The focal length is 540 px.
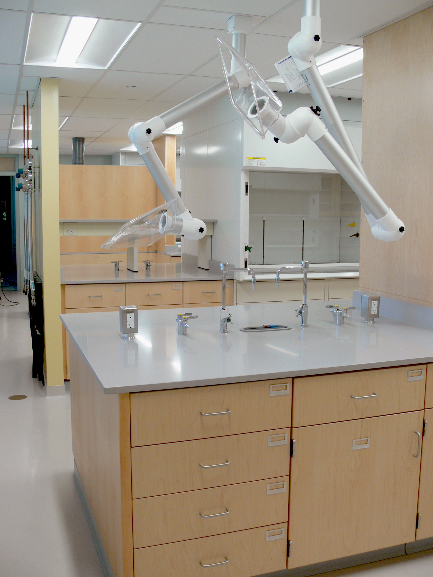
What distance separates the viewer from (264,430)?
2.04m

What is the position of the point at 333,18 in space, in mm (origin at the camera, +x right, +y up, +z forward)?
(654, 1515, 3051)

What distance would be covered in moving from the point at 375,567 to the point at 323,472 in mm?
565

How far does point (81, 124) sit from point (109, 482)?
216 inches

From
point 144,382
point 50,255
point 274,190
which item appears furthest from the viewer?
point 274,190

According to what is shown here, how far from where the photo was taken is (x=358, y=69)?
13.7 ft

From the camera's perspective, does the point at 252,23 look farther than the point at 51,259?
No

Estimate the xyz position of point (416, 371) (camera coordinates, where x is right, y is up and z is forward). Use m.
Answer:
(0.83, -0.35, 2.26)

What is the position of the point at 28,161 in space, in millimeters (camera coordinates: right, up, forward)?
(-1757, 1184, 5082)

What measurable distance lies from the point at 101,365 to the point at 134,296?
2.60 meters

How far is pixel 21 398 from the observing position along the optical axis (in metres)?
4.42

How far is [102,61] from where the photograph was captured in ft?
12.9

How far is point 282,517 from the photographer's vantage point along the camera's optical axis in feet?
6.86

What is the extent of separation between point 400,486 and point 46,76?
3840 mm

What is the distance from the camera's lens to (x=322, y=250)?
582cm

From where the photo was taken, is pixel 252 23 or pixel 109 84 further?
pixel 109 84

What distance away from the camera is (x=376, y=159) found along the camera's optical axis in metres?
3.21

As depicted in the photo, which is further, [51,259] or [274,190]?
[274,190]

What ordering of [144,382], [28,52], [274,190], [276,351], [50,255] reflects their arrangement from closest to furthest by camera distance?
[144,382]
[276,351]
[28,52]
[50,255]
[274,190]

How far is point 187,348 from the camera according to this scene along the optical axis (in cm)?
239

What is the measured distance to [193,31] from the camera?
3270 mm

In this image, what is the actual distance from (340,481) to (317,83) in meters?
1.58

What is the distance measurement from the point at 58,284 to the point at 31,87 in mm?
1738
